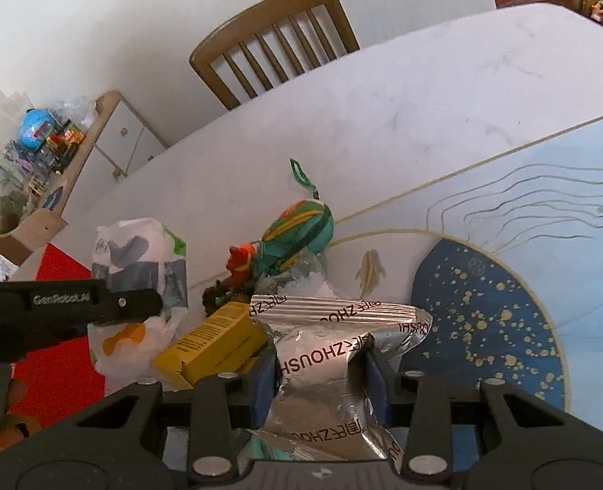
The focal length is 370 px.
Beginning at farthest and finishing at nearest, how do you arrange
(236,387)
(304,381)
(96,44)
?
(96,44) > (304,381) > (236,387)

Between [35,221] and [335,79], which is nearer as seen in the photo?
[335,79]

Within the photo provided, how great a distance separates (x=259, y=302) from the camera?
0.517 feet

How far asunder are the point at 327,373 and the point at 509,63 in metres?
0.39

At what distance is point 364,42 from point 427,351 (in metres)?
1.14

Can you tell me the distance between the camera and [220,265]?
344 millimetres

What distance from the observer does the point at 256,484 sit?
0.163 feet

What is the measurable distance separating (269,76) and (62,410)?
103.5 centimetres

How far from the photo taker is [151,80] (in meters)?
1.07

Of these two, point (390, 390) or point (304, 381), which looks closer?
point (390, 390)

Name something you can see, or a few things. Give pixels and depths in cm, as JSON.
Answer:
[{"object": "silver foil packet", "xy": [349, 340], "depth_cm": 13.1}, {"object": "blue patterned mat", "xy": [594, 237], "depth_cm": 19.0}, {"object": "yellow carton", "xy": [216, 345], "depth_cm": 22.6}]

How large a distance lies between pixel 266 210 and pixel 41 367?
272mm

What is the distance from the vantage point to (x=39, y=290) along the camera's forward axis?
13.7cm

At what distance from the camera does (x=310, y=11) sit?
879 mm

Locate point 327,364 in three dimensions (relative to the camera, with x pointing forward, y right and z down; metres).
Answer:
(0.126, 0.009, 0.042)

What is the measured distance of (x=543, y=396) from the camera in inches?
6.24

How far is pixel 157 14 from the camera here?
2.977ft

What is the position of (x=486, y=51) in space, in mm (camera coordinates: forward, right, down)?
(350, 214, -234)
